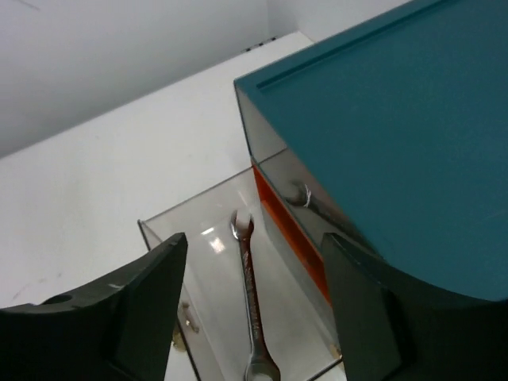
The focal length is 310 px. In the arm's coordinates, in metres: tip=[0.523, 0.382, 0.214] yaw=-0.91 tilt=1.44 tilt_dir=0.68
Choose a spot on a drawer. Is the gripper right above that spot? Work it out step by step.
Drawer: pixel (297, 315)
Where the gripper would land: (276, 331)
Gap right in the picture ≈ 0.023 m
Gap up in the picture ≈ 0.015 m
Picture right, in the arm's axes = (cos(yaw), sin(yaw)) = (cos(-0.91), sin(-0.91)) = (0.614, -0.790)
Picture up, in the arm's axes = (-sin(yaw), cos(yaw)) = (0.790, 0.614)
Move = gap right × picture right + gap up × picture up = 0.023 × (0.614, -0.790) + 0.015 × (0.790, 0.614) = (0.026, -0.009) m
Target = tip + move = (0.523, 0.382) + (0.026, -0.009) = (0.549, 0.373) m
Length of the move = √(0.026² + (-0.009)²) = 0.028 m
Lined up (within 0.02 m)? 0.028 ≥ 0.02, so no
